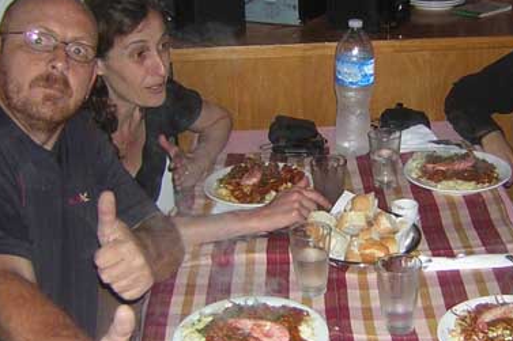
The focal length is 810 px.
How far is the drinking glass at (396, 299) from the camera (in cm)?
157.0
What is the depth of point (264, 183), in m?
2.23
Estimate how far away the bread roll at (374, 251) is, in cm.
181.7
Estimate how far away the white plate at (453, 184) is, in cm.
234.4
